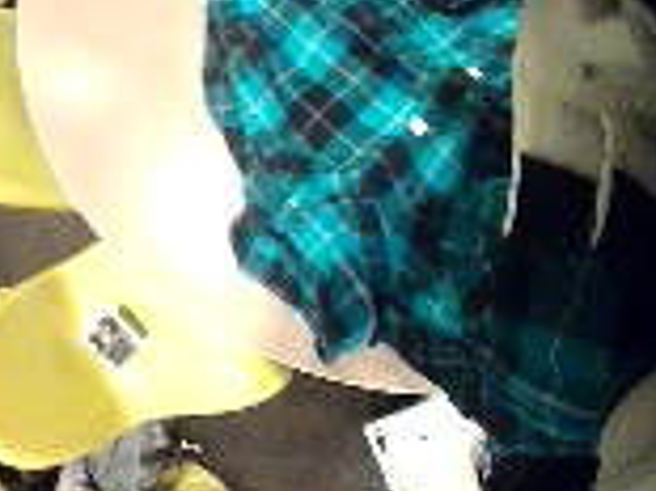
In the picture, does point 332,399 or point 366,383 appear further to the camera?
point 332,399

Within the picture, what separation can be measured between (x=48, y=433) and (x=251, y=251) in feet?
2.254

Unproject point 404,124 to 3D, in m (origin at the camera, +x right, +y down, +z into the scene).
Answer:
(0.064, -0.093, 0.261)

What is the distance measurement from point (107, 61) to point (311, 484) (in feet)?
5.131

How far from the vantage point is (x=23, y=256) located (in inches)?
44.15

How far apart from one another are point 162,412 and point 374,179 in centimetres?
75.8

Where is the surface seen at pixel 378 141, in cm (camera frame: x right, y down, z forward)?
(4.3, -8.1, 26.5)

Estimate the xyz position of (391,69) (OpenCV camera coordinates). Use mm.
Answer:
(58, -130, 243)

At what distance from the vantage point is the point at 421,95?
245 mm

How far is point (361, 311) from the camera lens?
10.36 inches

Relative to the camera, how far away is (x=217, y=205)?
28.6 centimetres

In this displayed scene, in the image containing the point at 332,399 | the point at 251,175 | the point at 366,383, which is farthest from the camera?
the point at 332,399

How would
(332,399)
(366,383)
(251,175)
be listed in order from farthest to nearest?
(332,399)
(366,383)
(251,175)

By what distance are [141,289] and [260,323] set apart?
482mm

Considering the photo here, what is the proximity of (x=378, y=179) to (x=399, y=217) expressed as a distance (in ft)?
0.111

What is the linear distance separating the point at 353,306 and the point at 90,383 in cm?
75.2

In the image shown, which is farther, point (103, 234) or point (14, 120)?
point (14, 120)

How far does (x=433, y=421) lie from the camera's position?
14.34 inches

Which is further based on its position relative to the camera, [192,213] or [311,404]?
[311,404]

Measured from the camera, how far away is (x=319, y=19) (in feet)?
0.801

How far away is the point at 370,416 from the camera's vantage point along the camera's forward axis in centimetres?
116.8

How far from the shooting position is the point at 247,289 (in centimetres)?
29.7

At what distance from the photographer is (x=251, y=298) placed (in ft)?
0.976
